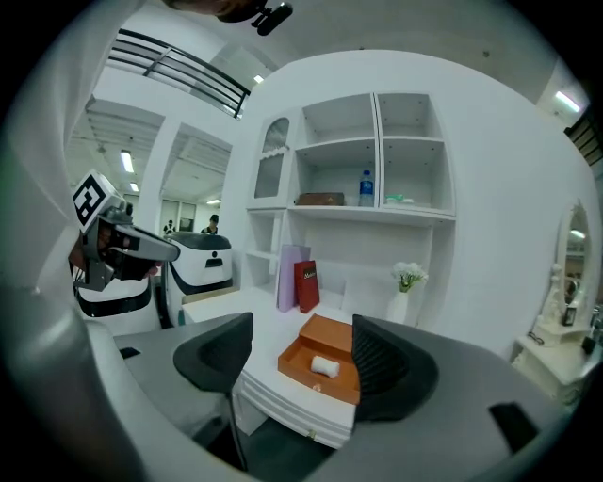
- greater camera distance (the box @ (x=332, y=340), point (x=382, y=260)): point (x=382, y=260)
- closest to lens, point (x=356, y=345) or point (x=423, y=294): point (x=356, y=345)
- depth separation point (x=388, y=232) to point (x=178, y=264) (m): 0.208
